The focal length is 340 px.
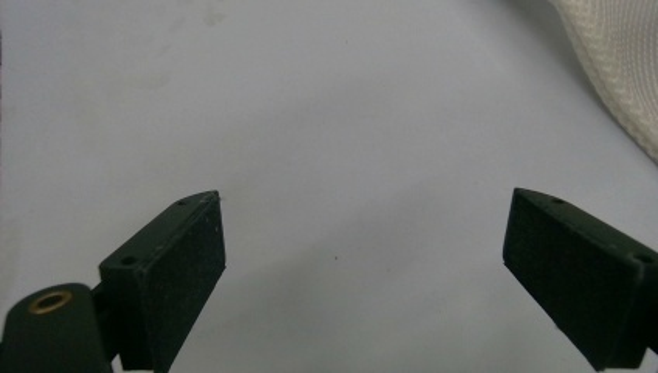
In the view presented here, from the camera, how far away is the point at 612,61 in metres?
0.161

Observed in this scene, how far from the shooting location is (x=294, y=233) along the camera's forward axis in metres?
0.147

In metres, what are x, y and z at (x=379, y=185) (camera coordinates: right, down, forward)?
(0.023, 0.000, 0.155)

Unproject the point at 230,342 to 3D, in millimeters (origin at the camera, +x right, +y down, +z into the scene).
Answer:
(-38, 60, 129)

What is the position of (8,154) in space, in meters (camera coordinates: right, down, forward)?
(-0.171, -0.017, 0.178)

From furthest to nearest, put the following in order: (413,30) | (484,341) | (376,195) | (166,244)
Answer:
(413,30) → (376,195) → (484,341) → (166,244)

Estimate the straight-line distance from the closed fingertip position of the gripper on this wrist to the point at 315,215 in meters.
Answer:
0.040

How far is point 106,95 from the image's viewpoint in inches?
7.56

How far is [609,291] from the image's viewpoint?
64mm

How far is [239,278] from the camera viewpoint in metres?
0.140

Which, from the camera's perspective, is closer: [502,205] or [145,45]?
[502,205]

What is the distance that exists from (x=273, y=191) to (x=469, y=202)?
0.289ft

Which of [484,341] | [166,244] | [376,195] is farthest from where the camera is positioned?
[376,195]

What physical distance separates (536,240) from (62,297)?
102mm

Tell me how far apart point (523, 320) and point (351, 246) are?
0.233 ft

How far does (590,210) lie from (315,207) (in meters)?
0.119

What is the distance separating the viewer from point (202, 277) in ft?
0.270

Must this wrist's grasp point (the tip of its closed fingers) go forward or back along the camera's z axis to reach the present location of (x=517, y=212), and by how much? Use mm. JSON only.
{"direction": "back", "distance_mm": 25}

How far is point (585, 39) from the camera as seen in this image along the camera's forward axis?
0.531ft

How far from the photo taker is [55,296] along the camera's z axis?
6.1cm

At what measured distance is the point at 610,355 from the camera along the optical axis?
0.065 m

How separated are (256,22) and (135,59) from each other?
0.253 ft

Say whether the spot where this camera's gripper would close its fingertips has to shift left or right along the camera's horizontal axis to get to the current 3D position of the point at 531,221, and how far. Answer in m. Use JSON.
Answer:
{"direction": "right", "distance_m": 0.041}

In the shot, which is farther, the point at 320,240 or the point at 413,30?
the point at 413,30

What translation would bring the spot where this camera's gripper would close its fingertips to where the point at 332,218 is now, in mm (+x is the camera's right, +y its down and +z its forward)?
(-8, 7, 36)
